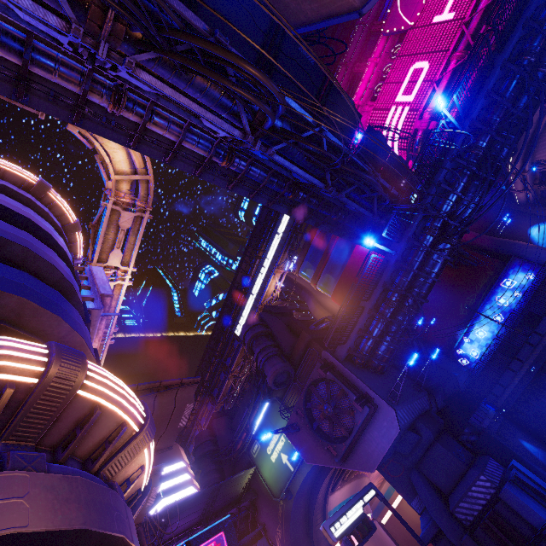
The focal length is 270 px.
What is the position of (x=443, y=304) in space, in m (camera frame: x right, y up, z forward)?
(20.09, -3.78, 32.22)

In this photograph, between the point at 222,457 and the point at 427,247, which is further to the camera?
the point at 222,457

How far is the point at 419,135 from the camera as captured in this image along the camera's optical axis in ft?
88.3

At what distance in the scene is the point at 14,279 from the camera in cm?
624

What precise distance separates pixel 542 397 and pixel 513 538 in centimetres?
1237

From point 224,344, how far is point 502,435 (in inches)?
1829

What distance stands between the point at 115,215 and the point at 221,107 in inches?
467

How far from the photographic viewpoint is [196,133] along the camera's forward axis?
12.1 m

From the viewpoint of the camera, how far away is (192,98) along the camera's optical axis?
9.72m

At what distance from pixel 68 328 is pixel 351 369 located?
15802mm

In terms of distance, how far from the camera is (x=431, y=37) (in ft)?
92.6

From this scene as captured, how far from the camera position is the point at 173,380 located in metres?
10.8

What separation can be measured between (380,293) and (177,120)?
14.6m

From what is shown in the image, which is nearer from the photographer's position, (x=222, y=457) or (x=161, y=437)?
(x=161, y=437)

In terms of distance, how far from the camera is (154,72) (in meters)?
8.76

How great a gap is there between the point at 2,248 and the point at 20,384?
6008mm

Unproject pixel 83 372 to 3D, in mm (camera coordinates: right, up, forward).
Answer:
(-2993, -1567, 4305)

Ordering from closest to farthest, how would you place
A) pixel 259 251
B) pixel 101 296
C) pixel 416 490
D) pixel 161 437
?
pixel 161 437, pixel 101 296, pixel 416 490, pixel 259 251

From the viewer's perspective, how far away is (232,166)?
13.8 meters

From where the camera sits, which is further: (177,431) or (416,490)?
(416,490)

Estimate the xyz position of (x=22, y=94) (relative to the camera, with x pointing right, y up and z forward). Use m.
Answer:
(-8.13, 5.81, 8.87)

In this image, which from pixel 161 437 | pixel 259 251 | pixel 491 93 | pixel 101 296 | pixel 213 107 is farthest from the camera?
pixel 259 251

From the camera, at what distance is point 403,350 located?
92.8ft
